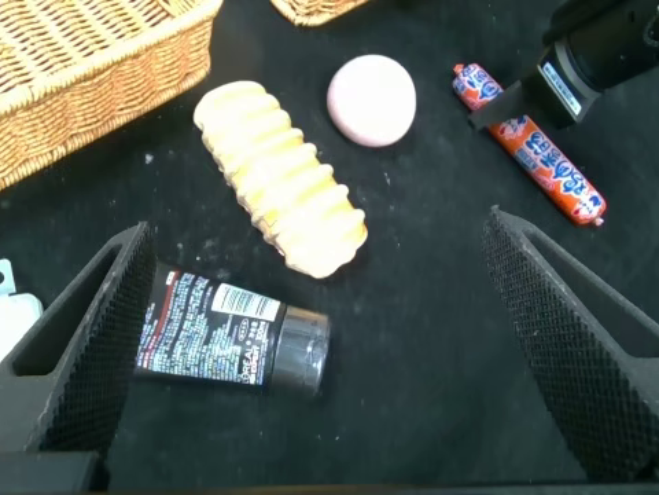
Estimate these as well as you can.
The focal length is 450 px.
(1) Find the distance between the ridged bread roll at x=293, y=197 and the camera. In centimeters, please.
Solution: ~27.6 centimeters
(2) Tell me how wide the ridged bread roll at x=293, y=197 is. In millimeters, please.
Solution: ~61 millimeters
